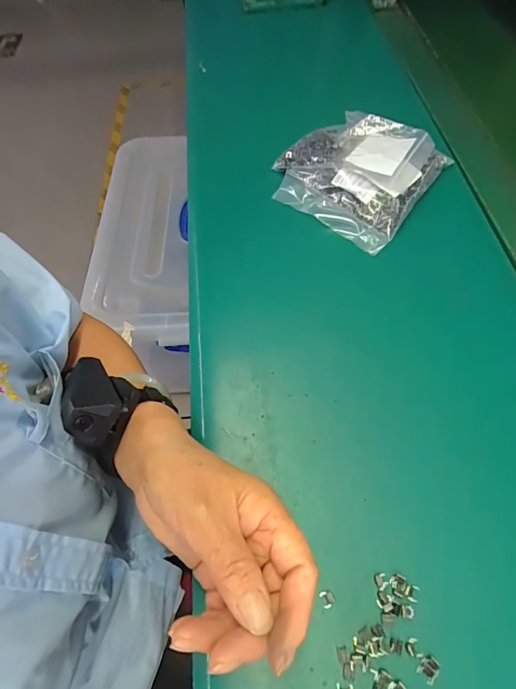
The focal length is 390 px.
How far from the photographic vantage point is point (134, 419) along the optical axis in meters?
0.266

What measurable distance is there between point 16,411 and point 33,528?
6.8cm

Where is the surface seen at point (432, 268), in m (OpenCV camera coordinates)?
(0.172, -0.075, 0.385)

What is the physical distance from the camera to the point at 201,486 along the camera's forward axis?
0.211 meters

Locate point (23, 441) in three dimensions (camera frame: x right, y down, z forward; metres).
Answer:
(-0.136, 0.056, 0.227)

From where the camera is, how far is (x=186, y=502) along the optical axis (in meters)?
0.206

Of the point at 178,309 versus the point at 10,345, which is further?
the point at 178,309

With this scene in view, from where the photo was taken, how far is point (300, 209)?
404 millimetres

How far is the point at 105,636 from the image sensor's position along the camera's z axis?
33.6 centimetres

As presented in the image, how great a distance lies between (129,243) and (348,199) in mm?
676

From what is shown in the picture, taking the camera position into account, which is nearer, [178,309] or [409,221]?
[409,221]

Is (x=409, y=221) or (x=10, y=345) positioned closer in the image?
(x=10, y=345)

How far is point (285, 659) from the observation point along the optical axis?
172 millimetres

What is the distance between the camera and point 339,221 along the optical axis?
39.0cm

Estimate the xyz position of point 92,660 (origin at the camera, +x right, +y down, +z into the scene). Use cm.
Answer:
(-13.7, 26.2, 32.4)

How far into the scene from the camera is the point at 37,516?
22.5 cm

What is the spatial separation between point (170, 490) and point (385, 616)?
0.485 feet

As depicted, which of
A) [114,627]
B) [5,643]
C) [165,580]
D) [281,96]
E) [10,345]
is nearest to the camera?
[5,643]

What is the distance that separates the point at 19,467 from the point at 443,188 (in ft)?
1.506

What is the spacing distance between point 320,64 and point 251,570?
2.301 feet

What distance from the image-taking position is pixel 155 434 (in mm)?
247

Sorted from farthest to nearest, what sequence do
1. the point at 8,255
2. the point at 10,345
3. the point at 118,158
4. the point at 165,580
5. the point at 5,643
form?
1. the point at 118,158
2. the point at 165,580
3. the point at 8,255
4. the point at 10,345
5. the point at 5,643

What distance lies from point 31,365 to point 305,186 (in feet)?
1.003
